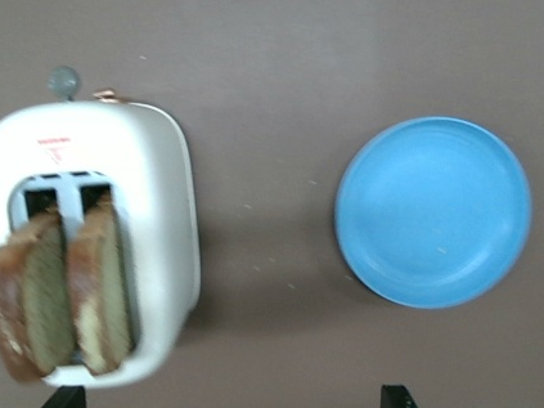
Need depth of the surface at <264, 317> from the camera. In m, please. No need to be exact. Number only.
0.55
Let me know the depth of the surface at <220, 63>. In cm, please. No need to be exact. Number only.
51
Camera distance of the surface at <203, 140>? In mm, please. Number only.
520
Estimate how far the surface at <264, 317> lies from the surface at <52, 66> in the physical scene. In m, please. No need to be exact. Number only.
0.35
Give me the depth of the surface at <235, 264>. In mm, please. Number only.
540
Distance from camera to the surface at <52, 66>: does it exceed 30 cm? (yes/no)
yes
